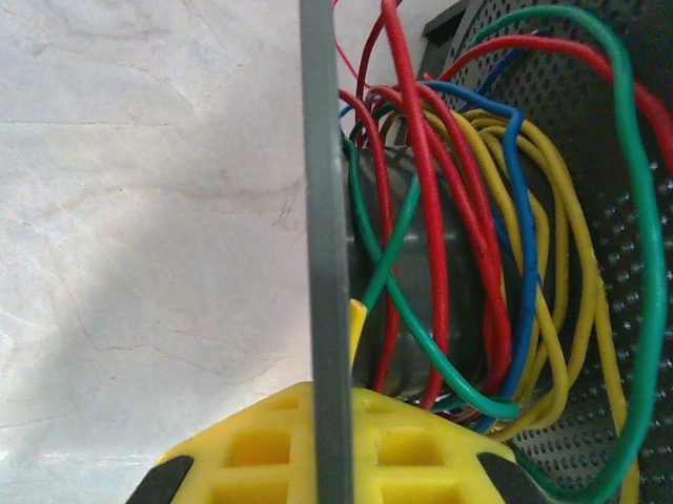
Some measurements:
I need to know which of the spot at pixel 365,24 and the spot at pixel 385,443 is farther from the camera.
Answer:
spot at pixel 365,24
How far is the spot at pixel 102,124 away from the spot at pixel 49,76? (in mm)
Answer:
41
What's the depth to the spot at pixel 276,285? (in mm)
Answer:
350
What depth does the camera see the spot at pixel 190,237 at? (in mm)
Answer:
317
